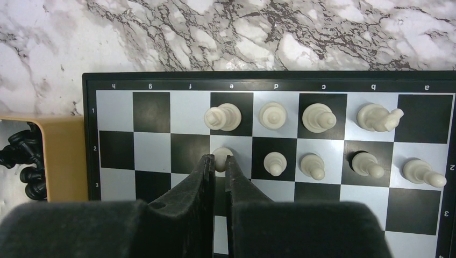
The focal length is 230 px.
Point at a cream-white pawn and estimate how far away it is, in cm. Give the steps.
Position in the image: (418, 173)
Endpoints: (422, 183), (428, 164)
Size in pixels = √((428 − 422)² + (183 − 164)²) = 20 px
Actual size ≈ 1.3 cm
Depth = focal length × actual size ÷ size in pixels = 230 × 1.3 ÷ 20 = 14.9 cm
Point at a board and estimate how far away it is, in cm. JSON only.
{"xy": [151, 137], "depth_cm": 18.4}
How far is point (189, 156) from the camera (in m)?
0.180
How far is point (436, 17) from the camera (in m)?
0.158
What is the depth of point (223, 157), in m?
0.166
